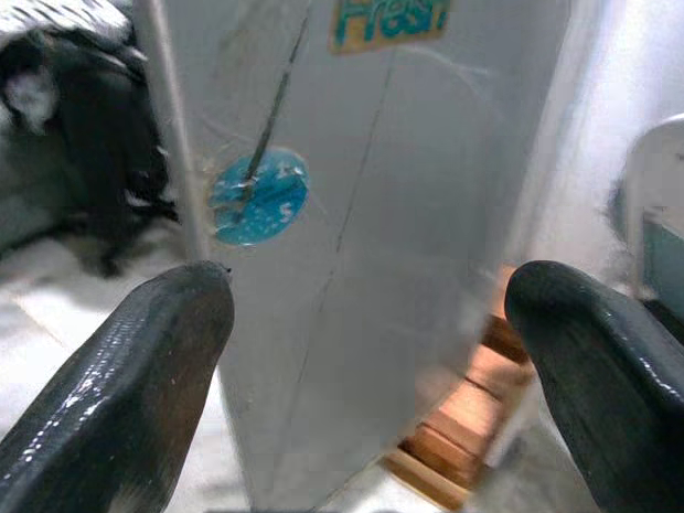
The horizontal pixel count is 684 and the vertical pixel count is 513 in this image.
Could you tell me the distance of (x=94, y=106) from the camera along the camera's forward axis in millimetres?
957

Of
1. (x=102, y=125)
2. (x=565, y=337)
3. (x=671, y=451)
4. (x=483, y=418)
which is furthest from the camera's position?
(x=102, y=125)

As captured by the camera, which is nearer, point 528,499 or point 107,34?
point 528,499

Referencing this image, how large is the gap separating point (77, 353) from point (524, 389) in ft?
2.762

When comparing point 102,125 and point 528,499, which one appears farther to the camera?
point 102,125

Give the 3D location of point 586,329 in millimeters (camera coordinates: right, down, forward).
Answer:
(41, 12, 74)

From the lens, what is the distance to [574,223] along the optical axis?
36.49 inches

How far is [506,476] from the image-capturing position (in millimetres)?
836

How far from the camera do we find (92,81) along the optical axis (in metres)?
0.931

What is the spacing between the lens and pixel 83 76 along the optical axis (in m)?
0.924

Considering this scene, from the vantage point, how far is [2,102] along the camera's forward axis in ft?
3.338

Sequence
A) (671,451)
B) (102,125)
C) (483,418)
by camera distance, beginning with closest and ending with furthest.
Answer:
(671,451) → (483,418) → (102,125)

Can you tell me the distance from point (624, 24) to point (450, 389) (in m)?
0.695

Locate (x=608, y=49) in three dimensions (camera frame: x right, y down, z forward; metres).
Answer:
(0.466, -0.363, 0.768)

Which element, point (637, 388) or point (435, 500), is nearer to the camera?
point (637, 388)

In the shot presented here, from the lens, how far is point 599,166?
853mm

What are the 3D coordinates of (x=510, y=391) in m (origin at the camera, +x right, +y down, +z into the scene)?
(0.307, 0.246, 0.804)

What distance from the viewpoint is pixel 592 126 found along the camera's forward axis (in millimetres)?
831

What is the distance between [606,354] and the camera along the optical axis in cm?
6.9

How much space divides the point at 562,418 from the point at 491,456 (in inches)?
33.18

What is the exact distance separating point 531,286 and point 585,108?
888 mm
